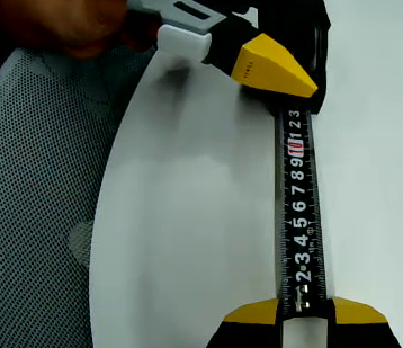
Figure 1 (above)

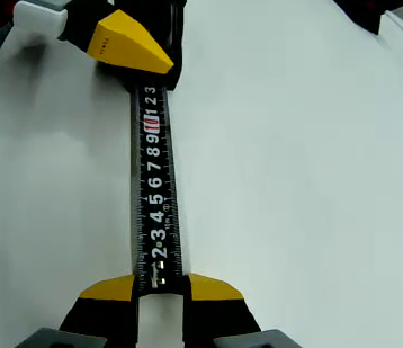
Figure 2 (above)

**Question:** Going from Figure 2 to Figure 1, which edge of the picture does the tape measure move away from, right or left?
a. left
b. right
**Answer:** a. left

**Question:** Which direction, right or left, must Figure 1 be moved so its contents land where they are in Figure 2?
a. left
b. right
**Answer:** a. left

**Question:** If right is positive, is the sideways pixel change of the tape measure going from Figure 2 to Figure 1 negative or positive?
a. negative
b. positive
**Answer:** b. positive

